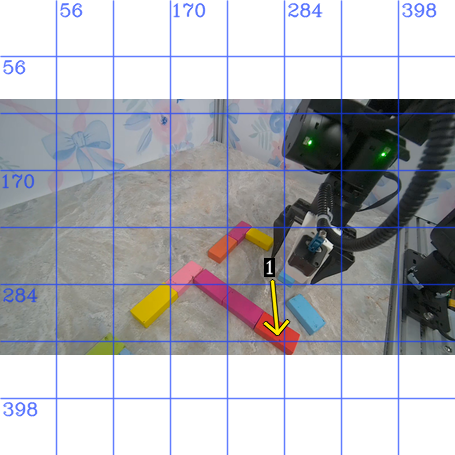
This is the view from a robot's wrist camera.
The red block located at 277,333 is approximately 3.2 cm in width.
